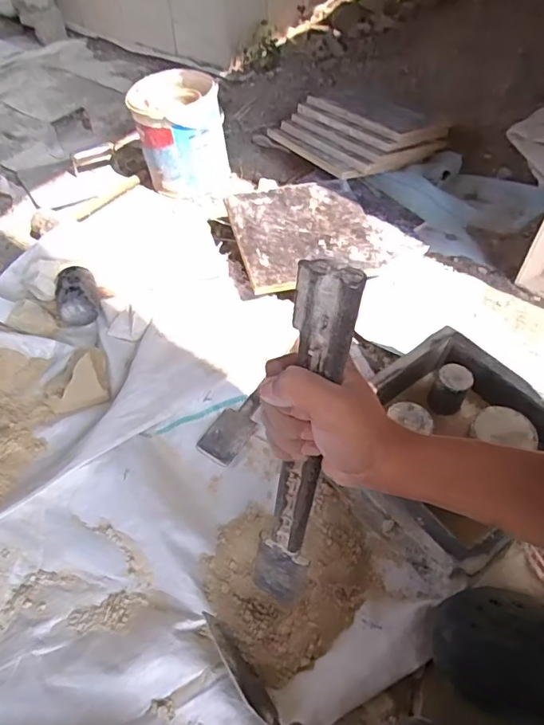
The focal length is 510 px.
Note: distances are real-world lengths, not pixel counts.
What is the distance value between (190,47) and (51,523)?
126.6 cm

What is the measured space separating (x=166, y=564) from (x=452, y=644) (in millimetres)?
332

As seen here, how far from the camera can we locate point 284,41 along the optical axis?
4.481 feet

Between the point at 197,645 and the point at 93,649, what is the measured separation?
0.120m

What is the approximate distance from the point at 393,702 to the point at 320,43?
4.917 ft

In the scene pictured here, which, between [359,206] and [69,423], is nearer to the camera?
[69,423]

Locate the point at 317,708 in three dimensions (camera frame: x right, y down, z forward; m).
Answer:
(0.046, 0.354, 0.517)

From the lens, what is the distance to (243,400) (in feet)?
2.501

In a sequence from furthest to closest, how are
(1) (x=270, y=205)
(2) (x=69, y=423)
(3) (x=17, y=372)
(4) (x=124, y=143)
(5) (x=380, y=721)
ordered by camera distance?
1. (4) (x=124, y=143)
2. (1) (x=270, y=205)
3. (3) (x=17, y=372)
4. (2) (x=69, y=423)
5. (5) (x=380, y=721)

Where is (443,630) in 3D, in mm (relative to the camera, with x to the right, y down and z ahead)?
(171, 268, 506)

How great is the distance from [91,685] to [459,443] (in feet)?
1.584

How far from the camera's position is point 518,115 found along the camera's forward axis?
48.43 inches

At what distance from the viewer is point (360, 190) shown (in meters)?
0.984

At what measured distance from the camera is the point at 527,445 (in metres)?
0.587

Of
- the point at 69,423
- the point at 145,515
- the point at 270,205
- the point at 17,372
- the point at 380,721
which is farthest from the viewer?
the point at 270,205

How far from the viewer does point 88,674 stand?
1.804 ft

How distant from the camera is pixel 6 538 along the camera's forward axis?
650 millimetres

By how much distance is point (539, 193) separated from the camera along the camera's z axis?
1021 millimetres

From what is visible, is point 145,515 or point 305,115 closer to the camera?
point 145,515

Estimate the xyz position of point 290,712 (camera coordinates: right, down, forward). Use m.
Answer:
(0.019, 0.358, 0.516)

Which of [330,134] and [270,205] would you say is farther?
[330,134]

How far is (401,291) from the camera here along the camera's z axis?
2.872 ft

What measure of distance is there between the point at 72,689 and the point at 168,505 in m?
0.215
